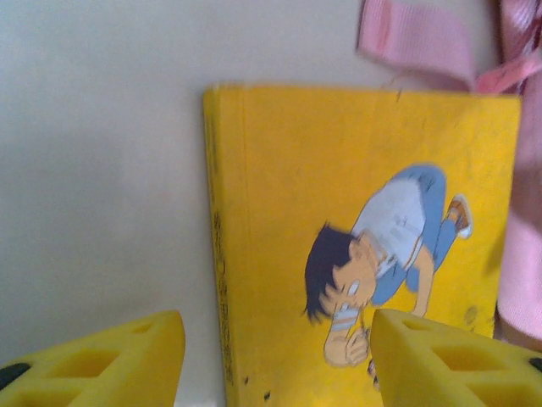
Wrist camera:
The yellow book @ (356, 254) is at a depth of 12.6 centimeters.
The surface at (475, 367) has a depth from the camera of 7.0 centimeters.
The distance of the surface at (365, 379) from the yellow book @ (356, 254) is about 5.4 centimeters.
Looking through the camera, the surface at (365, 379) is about 13.6 centimeters away.
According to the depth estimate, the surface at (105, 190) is 9.2 centimeters from the camera.
